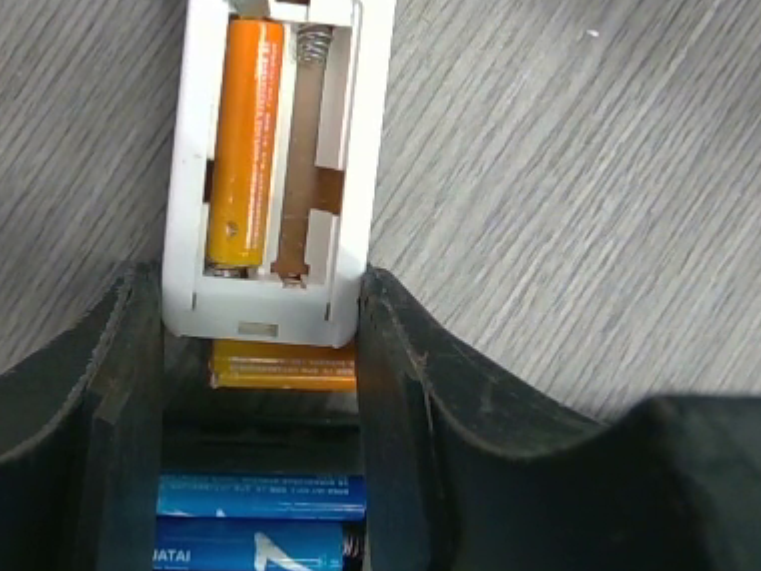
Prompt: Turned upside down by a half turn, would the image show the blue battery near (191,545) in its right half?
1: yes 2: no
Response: 1

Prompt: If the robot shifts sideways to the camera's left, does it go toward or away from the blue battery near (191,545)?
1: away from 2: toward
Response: 2

